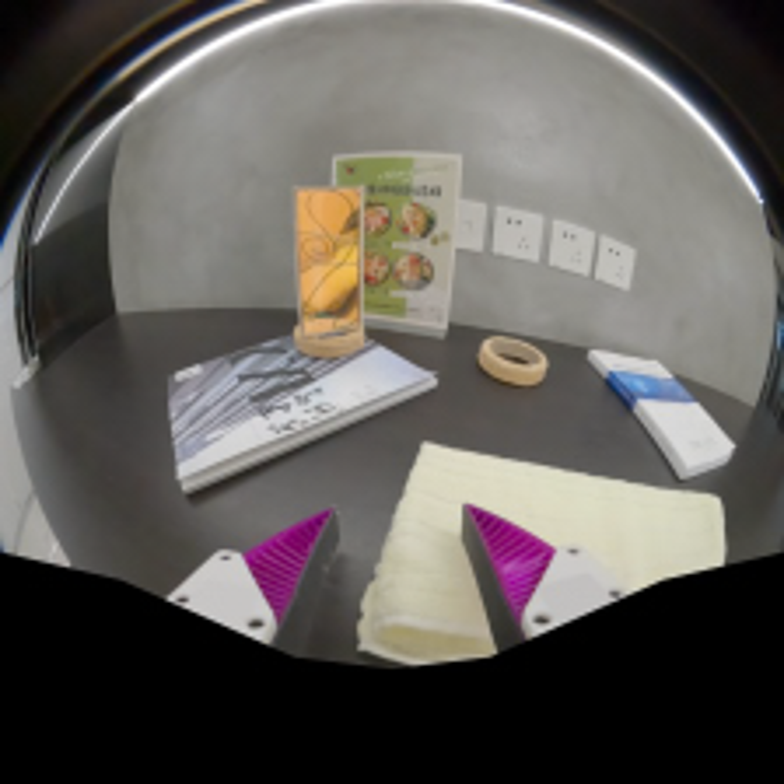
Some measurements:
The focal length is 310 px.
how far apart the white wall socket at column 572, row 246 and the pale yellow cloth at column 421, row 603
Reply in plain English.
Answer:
It comes to 0.563 m.
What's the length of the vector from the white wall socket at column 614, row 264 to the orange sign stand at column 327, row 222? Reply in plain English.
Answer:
They're about 0.505 m apart.
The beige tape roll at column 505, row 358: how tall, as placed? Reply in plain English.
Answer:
It's 0.029 m tall.
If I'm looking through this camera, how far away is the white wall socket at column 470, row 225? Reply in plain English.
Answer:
That's 0.456 m.
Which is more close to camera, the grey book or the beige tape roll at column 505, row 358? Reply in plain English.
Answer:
The grey book is closest.
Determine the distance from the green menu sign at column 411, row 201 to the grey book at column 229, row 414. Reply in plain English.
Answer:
My estimate is 0.396 m.
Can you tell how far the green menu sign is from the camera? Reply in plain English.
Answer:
Maybe 0.409 m.
